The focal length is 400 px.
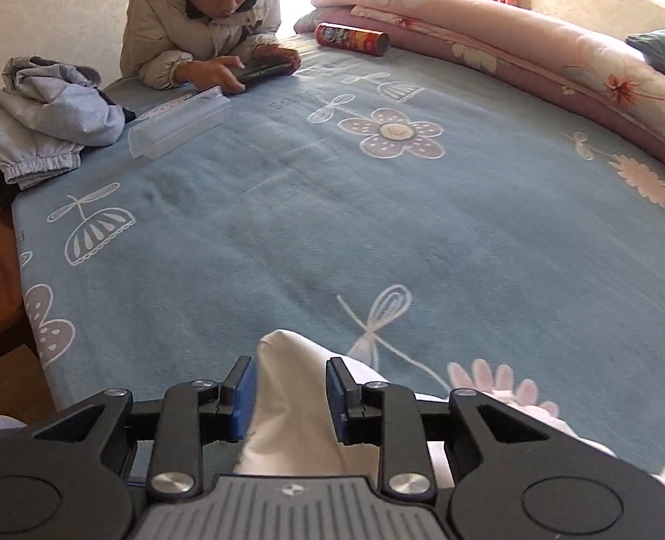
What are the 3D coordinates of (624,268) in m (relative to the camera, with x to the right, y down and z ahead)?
(0.372, -0.003, 0.409)

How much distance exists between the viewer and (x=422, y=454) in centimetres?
6.7

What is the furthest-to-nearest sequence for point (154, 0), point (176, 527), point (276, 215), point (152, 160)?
point (154, 0) → point (152, 160) → point (276, 215) → point (176, 527)

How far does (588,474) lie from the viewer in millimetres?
52

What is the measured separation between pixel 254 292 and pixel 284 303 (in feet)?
0.113

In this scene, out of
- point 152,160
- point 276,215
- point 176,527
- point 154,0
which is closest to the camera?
point 176,527

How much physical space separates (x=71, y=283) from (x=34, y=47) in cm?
132.4

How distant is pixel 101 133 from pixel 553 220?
2.396 ft

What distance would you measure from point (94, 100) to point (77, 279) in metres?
0.402

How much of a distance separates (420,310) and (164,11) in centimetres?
85.5

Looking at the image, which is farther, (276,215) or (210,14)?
(210,14)

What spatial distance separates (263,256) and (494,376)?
25.8cm

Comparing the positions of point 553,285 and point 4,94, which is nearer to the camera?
point 553,285

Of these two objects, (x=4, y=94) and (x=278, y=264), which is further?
(x=4, y=94)

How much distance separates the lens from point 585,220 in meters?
0.470

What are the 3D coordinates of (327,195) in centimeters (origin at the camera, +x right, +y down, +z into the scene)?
(-0.6, -9.2, 49.1)

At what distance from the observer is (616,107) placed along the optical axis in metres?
0.658

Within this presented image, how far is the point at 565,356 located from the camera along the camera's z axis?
331 mm

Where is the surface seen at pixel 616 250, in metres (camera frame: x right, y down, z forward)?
(0.377, -0.026, 0.431)

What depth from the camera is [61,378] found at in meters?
0.309

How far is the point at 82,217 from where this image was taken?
48.2 centimetres

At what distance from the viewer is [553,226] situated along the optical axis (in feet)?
1.504

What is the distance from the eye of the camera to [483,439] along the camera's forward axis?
6.8cm
